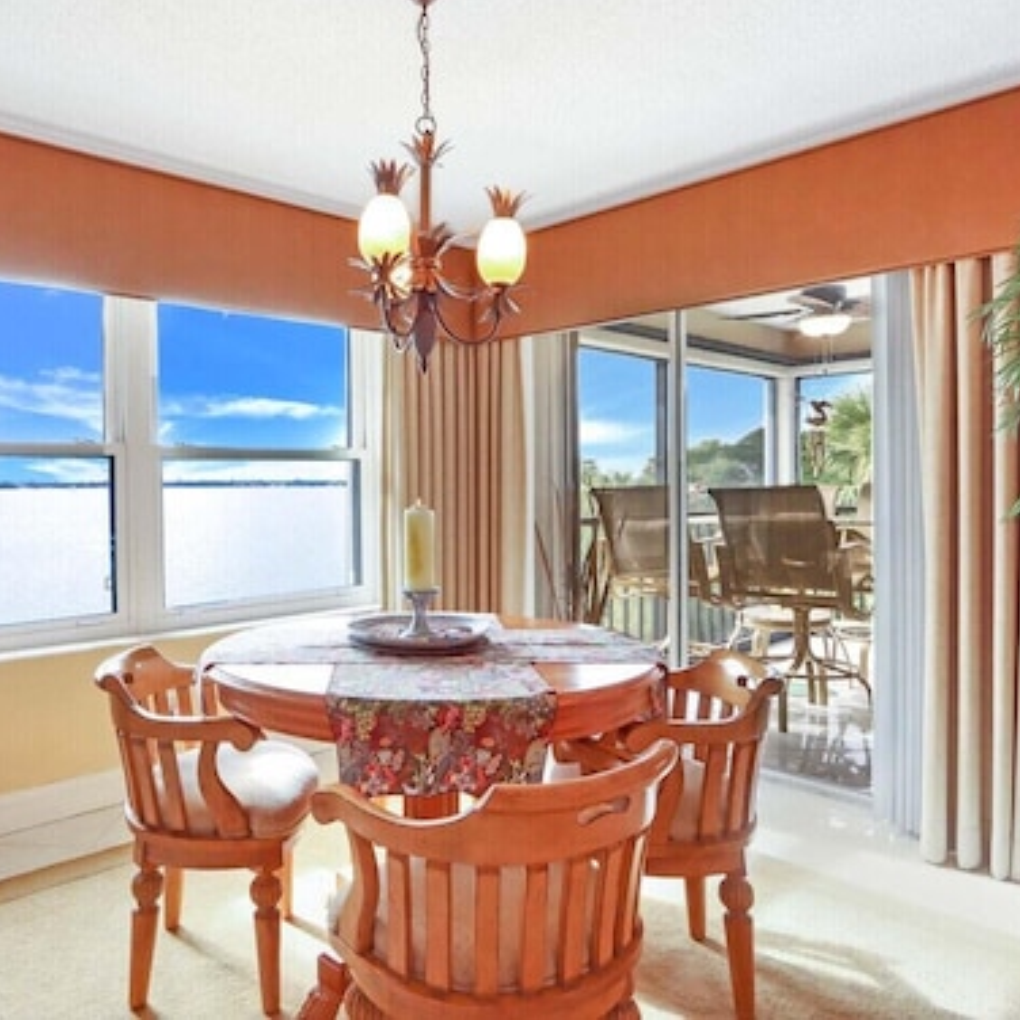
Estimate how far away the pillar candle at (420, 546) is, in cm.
221.1
